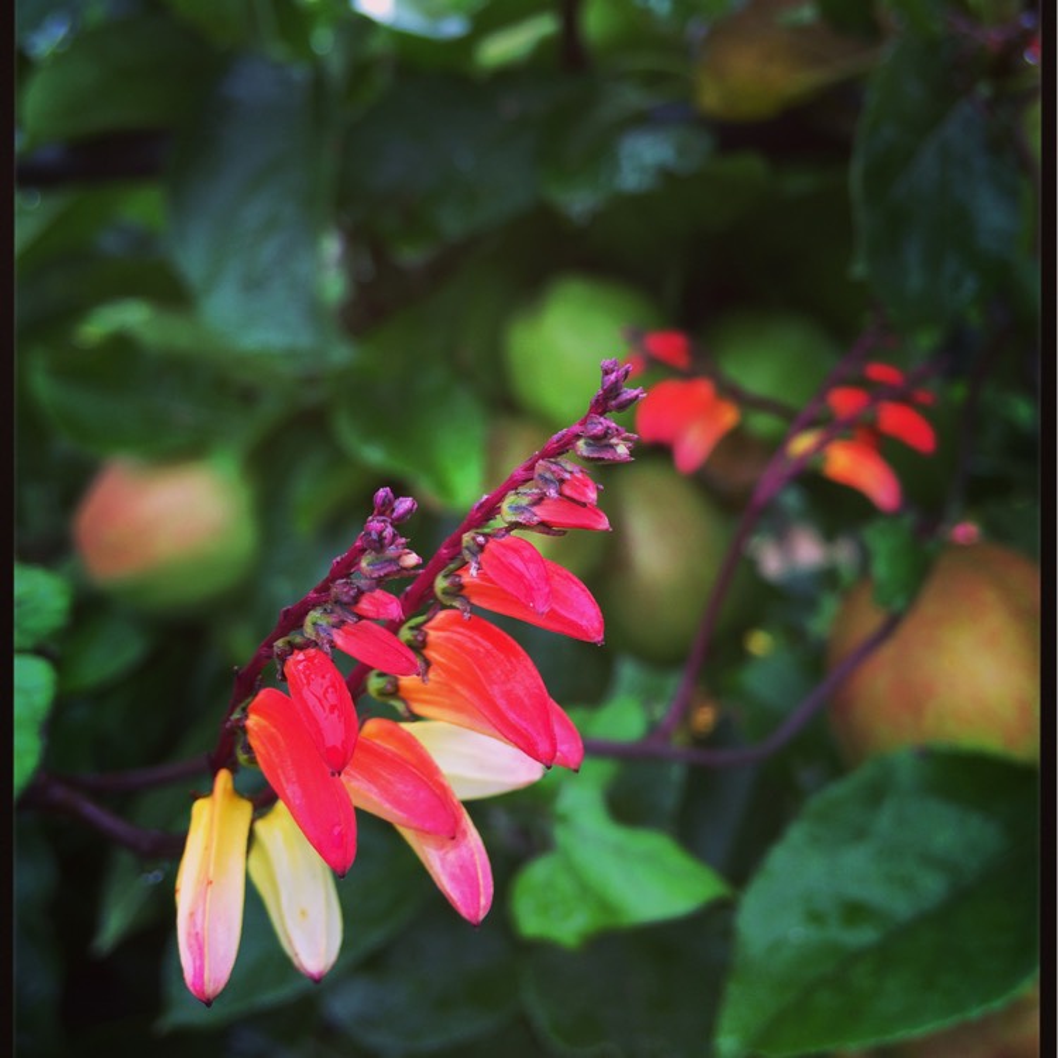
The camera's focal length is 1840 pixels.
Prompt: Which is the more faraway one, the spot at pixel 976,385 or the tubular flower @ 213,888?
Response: spot at pixel 976,385

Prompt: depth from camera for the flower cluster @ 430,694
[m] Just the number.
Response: 0.199

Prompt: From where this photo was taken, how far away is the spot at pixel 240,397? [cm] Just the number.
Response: 29.0

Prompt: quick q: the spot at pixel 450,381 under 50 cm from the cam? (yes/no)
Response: Yes.

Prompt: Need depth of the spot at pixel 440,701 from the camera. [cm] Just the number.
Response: 19.9

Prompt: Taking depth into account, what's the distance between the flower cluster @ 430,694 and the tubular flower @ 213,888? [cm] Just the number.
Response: 3.1

